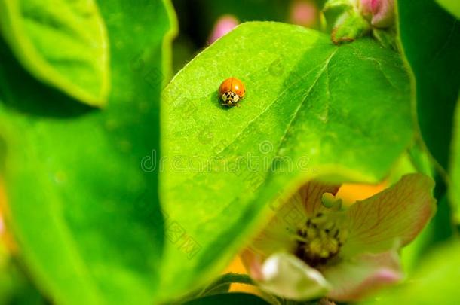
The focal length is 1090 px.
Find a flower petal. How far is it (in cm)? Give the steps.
Pixel: (390, 216)
Edge pixels: (341, 250), (433, 184)
Size in pixels = sqrt((433 - 341)**2 + (250 - 184)**2) = 113 px
Real size ~ 2.4 cm
Depth = focal length * real size / size in pixels = 1090 * 2.4 / 113 = 23.2 cm
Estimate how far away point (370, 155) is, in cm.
19.5
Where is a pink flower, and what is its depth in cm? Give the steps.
Pixel: (339, 242)
Edge pixels: (250, 273), (434, 205)
Size in pixels = sqrt((434 - 250)**2 + (273 - 205)**2) = 196 px
Real size ~ 4.1 cm
Depth = focal length * real size / size in pixels = 1090 * 4.1 / 196 = 22.8 cm
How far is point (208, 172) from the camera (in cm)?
20.5
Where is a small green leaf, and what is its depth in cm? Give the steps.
Pixel: (269, 135)
Edge pixels: (163, 261), (384, 49)
Size in pixels = sqrt((384 - 163)**2 + (261 - 49)**2) = 306 px
Real size ~ 5.9 cm
Depth = focal length * real size / size in pixels = 1090 * 5.9 / 306 = 21.0 cm
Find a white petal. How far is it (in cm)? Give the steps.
Pixel: (292, 278)
Edge pixels: (262, 268), (329, 290)
Size in pixels = sqrt((329 - 262)**2 + (290 - 268)**2) = 71 px
Real size ~ 1.3 cm
Depth = focal length * real size / size in pixels = 1090 * 1.3 / 71 = 20.0 cm
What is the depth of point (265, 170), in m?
0.20
